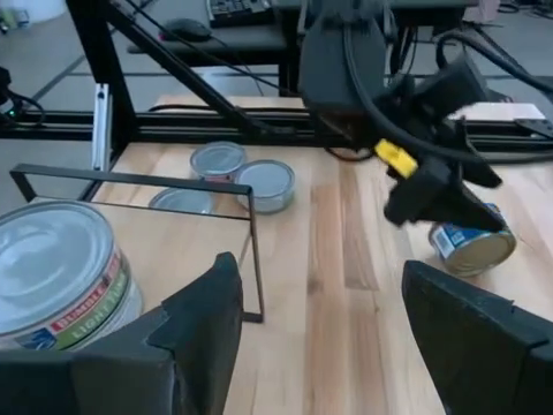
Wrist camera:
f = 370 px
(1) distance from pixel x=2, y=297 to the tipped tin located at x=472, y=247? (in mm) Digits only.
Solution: 402
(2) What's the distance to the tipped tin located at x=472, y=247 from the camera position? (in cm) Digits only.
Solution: 39.2
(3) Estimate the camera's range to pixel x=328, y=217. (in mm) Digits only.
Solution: 514
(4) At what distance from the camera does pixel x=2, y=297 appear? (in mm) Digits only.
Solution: 185
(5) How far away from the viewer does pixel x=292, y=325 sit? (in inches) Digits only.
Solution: 15.5
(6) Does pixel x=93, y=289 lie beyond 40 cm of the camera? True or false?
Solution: false
